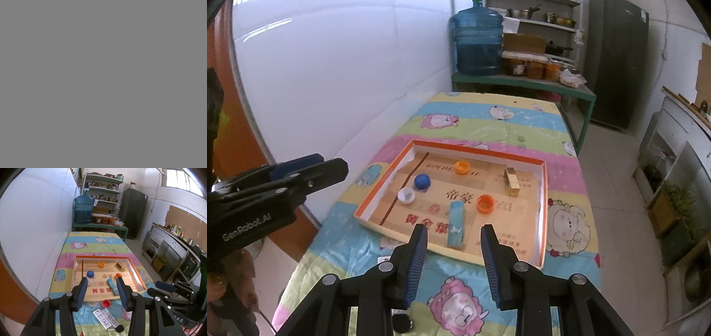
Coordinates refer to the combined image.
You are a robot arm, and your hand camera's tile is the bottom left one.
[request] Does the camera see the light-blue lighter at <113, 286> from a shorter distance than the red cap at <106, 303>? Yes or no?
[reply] No
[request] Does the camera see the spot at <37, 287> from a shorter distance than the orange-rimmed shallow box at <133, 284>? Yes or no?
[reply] Yes
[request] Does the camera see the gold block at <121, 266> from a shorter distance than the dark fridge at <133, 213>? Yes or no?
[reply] Yes
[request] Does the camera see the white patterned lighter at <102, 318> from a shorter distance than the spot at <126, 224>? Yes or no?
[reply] Yes
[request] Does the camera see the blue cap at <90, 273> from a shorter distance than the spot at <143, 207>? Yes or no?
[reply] Yes
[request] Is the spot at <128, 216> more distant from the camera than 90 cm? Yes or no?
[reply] Yes
